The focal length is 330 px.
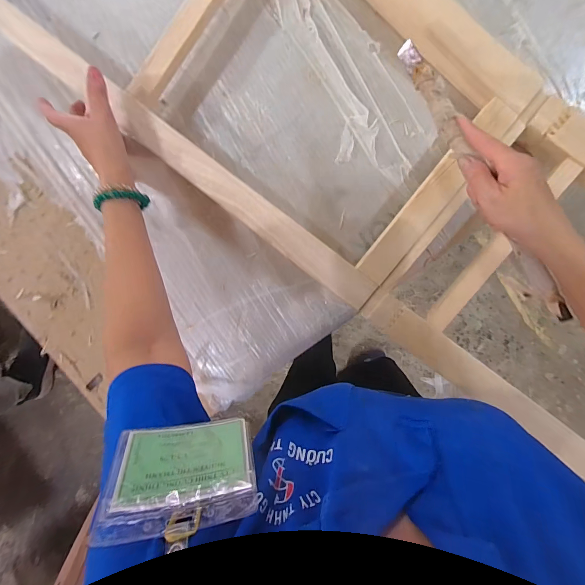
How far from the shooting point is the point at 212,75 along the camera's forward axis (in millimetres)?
464

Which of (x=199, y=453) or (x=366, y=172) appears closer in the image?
(x=199, y=453)

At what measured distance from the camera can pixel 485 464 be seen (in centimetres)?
24.2

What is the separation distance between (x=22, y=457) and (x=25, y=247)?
125.7cm

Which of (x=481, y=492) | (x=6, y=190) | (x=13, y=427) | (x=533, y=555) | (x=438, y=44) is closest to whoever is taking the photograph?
(x=533, y=555)

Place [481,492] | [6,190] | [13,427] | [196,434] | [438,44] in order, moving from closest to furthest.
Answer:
[481,492], [196,434], [438,44], [6,190], [13,427]

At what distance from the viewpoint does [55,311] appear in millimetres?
504

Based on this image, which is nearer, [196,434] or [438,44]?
[196,434]

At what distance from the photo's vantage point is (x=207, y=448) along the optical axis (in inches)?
9.98

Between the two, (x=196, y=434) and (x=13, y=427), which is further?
(x=13, y=427)

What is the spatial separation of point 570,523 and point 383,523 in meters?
0.121

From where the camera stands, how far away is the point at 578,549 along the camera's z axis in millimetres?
194

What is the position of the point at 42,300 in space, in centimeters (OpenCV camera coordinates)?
(-38.7, 1.3, 50.3)

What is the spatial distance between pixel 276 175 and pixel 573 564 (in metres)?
0.477

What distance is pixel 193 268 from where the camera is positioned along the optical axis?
0.496 meters

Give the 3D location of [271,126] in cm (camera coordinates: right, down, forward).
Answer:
(-3.1, -24.1, 47.0)

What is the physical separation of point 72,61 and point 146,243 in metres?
0.252

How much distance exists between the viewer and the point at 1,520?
1.302 metres

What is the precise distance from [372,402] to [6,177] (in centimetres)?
58.6

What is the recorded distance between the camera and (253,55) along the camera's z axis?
0.460 meters

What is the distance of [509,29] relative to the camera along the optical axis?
17.49 inches

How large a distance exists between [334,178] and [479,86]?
0.729 feet

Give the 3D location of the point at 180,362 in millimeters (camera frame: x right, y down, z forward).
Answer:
(-125, 77, 362)
